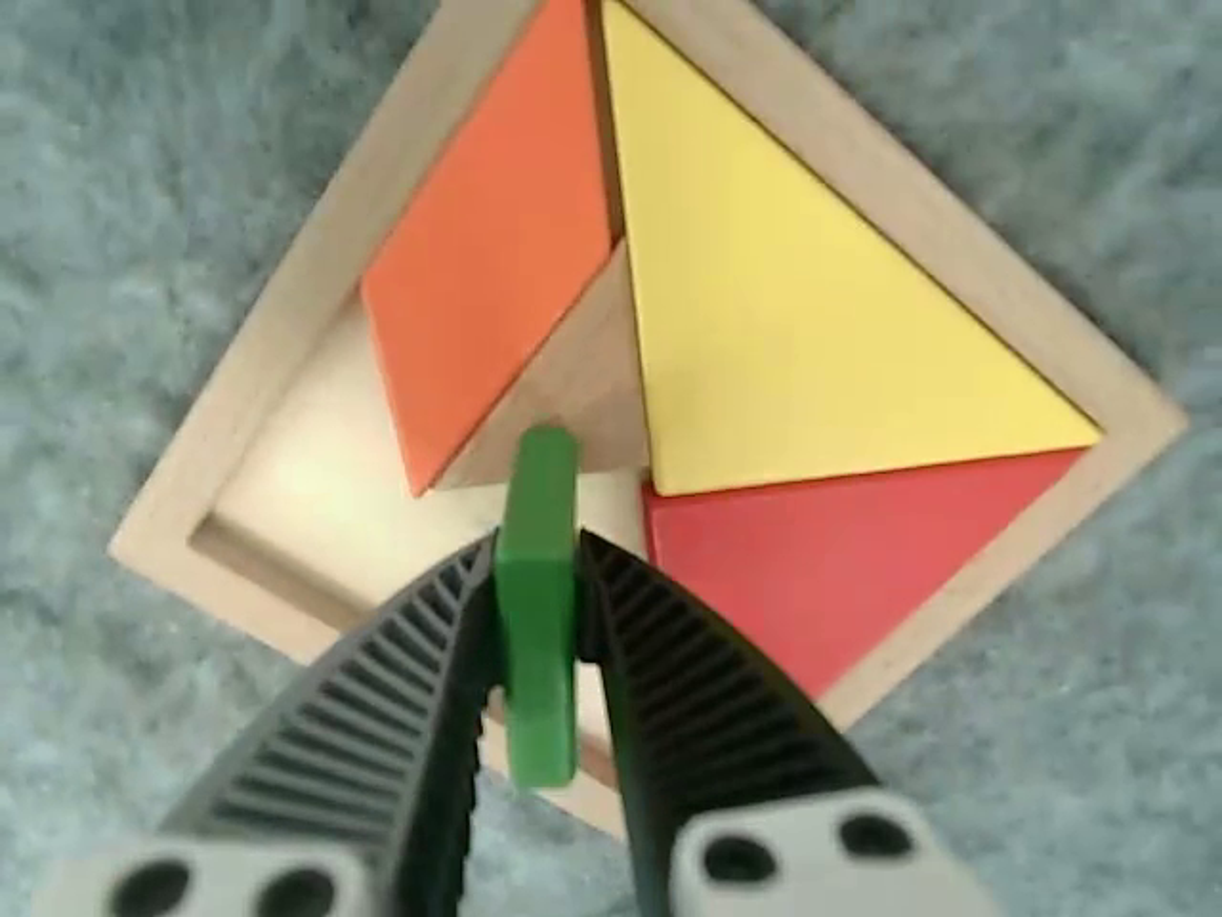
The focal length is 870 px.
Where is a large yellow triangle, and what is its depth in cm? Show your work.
Position in the image: (804, 354)
Edge pixels: (652, 445), (856, 215)
Size in pixels = √((856 − 652)² + (445 − 215)²) = 307 px
Actual size ≈ 4.1 cm
Depth = focal length × actual size ÷ size in pixels = 870 × 4.1 ÷ 307 = 11.6 cm
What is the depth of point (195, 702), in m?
0.157
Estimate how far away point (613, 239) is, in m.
0.113
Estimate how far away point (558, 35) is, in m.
0.103
